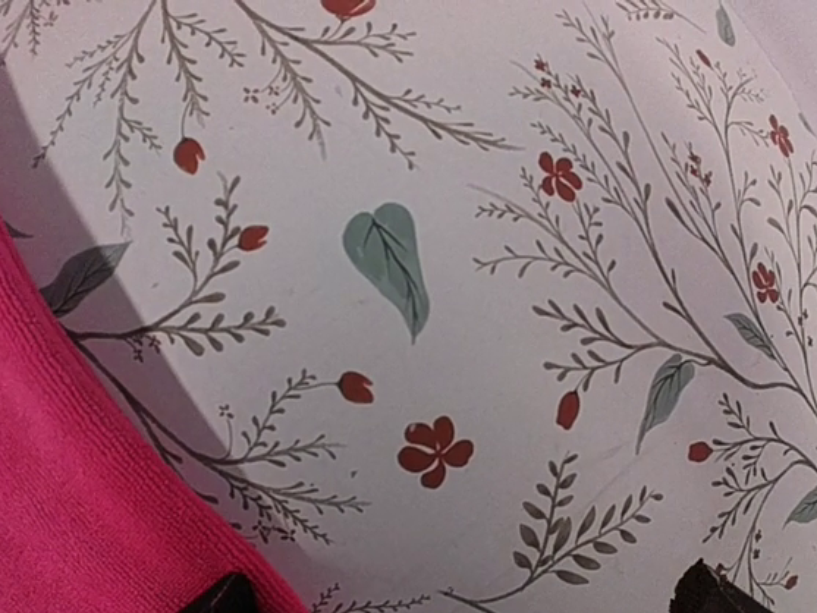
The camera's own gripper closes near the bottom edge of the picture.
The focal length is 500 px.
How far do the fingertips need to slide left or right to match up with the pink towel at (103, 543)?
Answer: Left by 0.074 m
